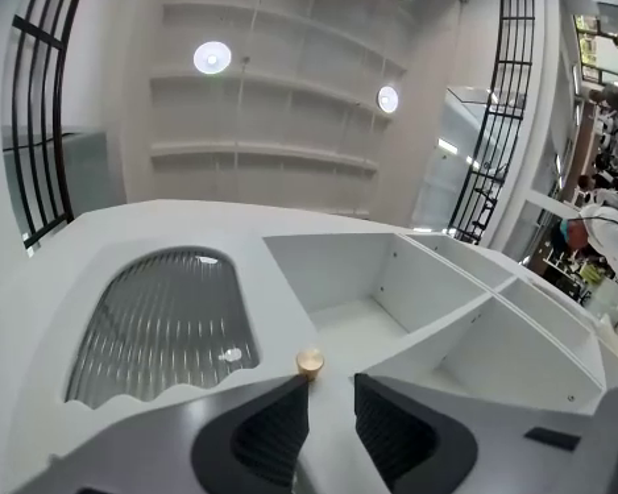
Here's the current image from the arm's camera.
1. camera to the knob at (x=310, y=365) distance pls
12.3cm
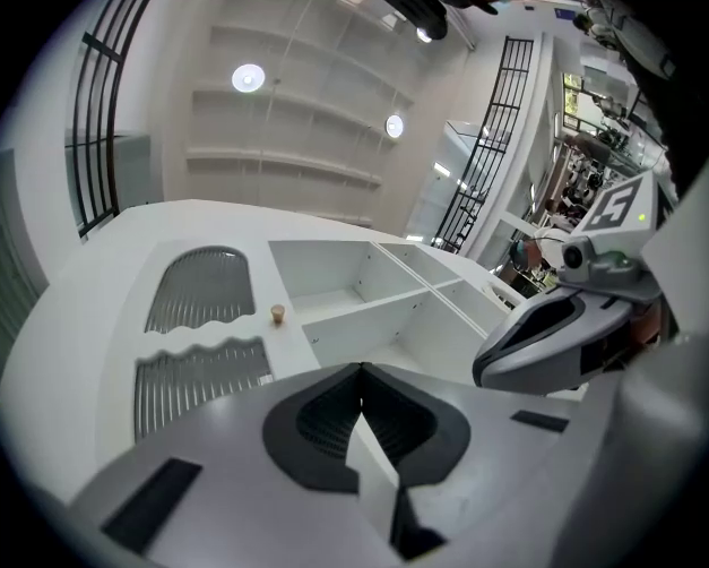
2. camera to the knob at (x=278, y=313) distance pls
22.9cm
